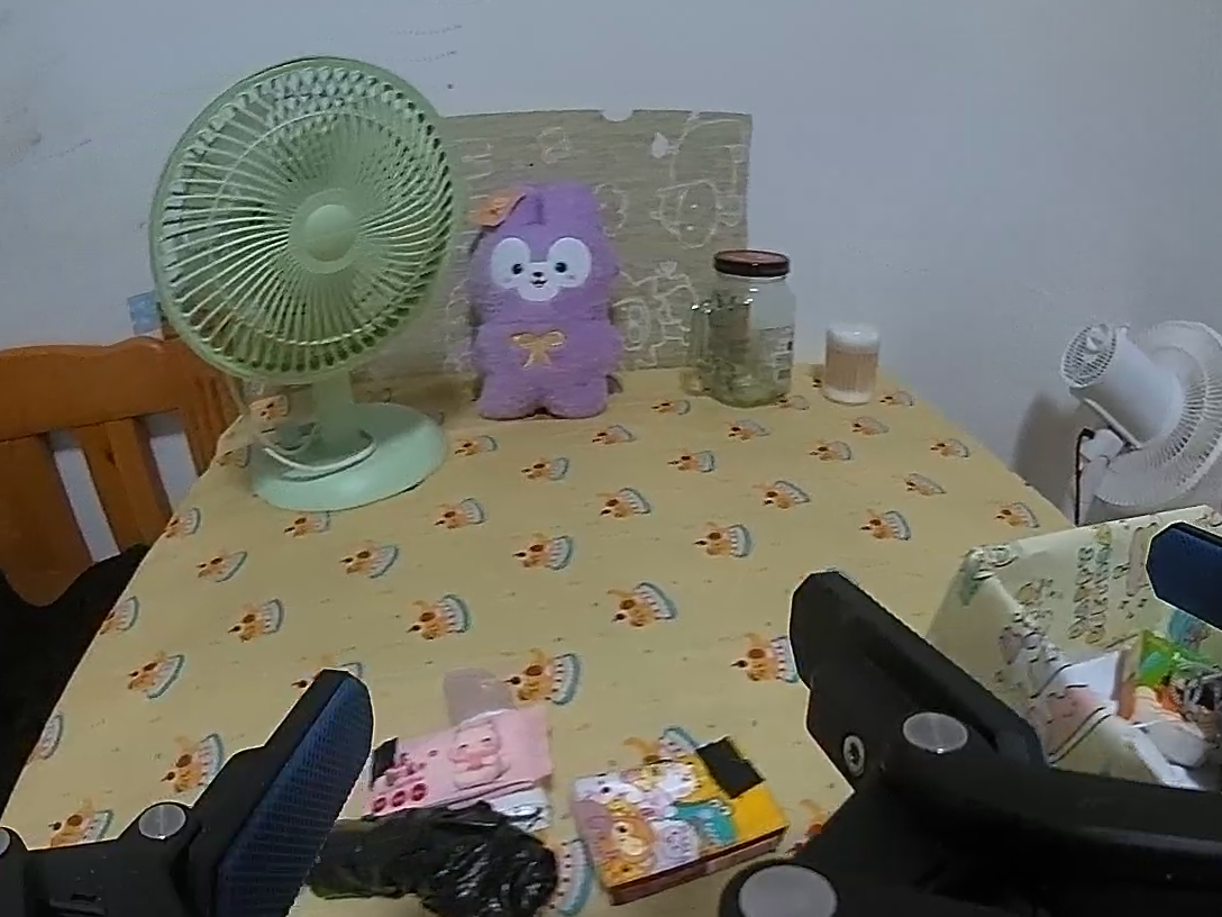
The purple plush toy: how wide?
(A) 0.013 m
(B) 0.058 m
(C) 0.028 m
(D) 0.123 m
D
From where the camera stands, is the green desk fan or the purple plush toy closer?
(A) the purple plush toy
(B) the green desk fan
B
